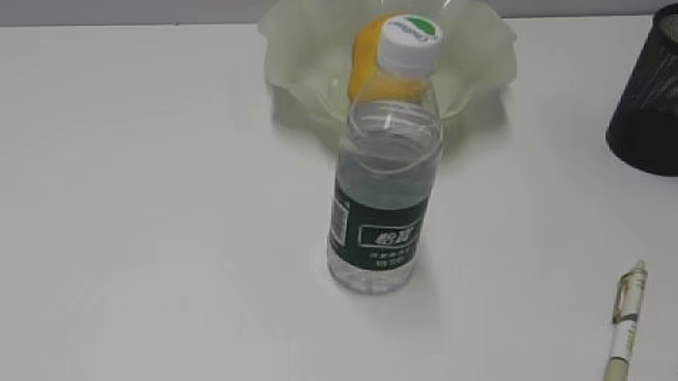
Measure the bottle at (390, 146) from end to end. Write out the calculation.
Real size ~ 16.8 cm
Edges: (357, 290), (420, 18)
Size in pixels = sqrt((420 - 357)**2 + (290 - 18)**2) = 279 px
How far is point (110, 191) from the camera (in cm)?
51.5
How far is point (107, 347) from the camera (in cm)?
41.9
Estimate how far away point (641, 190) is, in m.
0.530
